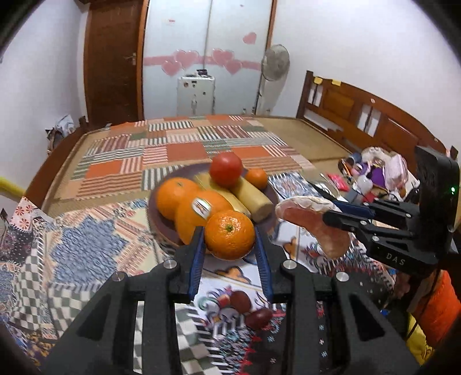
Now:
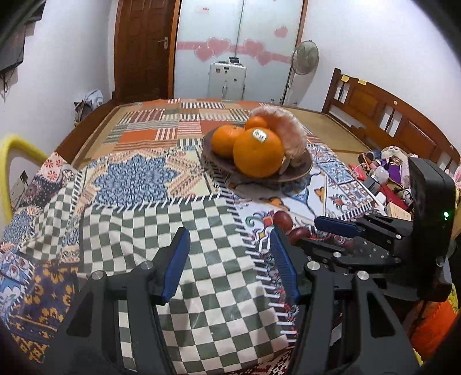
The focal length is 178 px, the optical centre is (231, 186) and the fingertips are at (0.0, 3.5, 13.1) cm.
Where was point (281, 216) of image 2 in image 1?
[239, 296]
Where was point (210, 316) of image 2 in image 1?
out of view
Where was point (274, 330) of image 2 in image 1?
out of view
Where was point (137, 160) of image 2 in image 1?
[88, 224]
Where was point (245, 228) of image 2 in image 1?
[198, 313]
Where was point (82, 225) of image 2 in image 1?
[49, 306]
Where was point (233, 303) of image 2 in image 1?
out of view
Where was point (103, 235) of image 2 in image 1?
[68, 320]
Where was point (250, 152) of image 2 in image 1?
[192, 227]
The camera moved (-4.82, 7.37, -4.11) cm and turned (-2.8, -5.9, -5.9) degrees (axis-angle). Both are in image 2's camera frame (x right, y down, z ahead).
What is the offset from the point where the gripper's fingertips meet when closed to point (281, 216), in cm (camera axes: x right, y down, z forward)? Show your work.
Match in image 1: (239, 296)
Lens distortion: too large to triangulate
Estimated depth ≈ 20.0 cm
Right of the camera ≈ 5.9 cm
Down from the camera ≈ 3.6 cm
Offset = (right, down, depth) − fingertips = (5.9, 3.6, 20.0) − (0.0, 3.5, 13.1) = (5.9, 0.1, 6.9) cm
Between the fingers? no
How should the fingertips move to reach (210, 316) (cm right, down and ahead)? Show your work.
Match in image 1: out of view, so can't triangulate
Estimated depth ≈ 12.0 cm
Right of the camera ≈ -1.7 cm
Down from the camera ≈ 11.0 cm
Offset = (right, down, depth) − fingertips = (-1.7, 11.0, 12.0) − (0.0, 3.5, 13.1) = (-1.7, 7.5, -1.1) cm
Between the fingers? no
